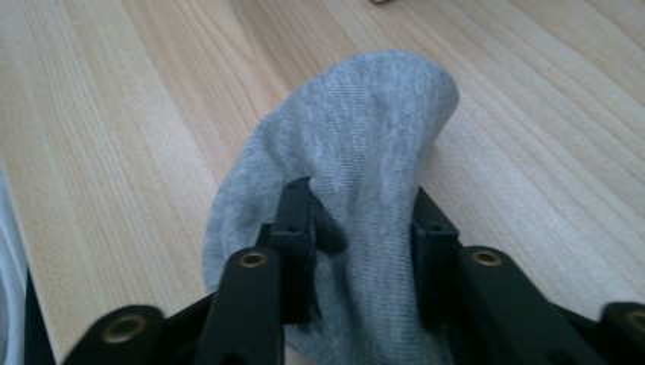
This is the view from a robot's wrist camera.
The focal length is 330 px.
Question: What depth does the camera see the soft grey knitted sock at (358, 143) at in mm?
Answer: 86mm

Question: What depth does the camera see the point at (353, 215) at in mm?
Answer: 84mm

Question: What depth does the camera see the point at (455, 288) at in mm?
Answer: 67mm

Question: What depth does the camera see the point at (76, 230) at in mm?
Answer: 132mm

